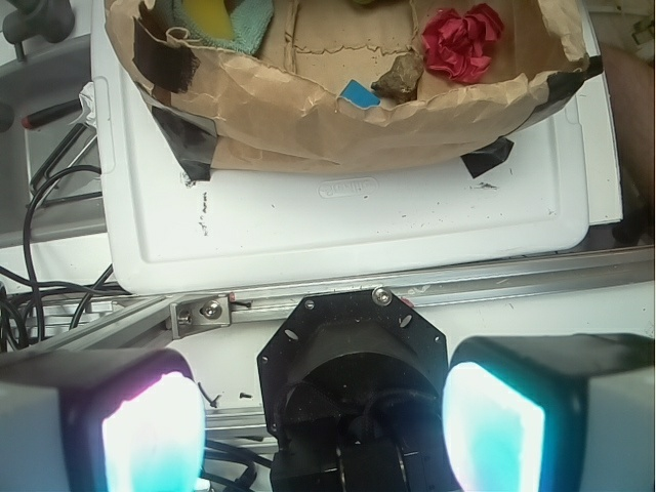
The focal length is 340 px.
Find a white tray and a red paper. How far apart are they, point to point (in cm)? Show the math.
White tray: at (359, 220), depth ≈ 29.1 cm
Red paper: at (462, 41), depth ≈ 25.2 cm
Gap in the image plane ≈ 15.7 cm
Depth gap = 29.1 − 25.2 = 3.9 cm
Total distance = √(gap in the image plane² + depth gap²) = √(15.7² + 3.9²) = 16.2 cm
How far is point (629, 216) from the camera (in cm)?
28.8
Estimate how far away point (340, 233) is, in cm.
29.0
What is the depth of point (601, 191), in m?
0.289
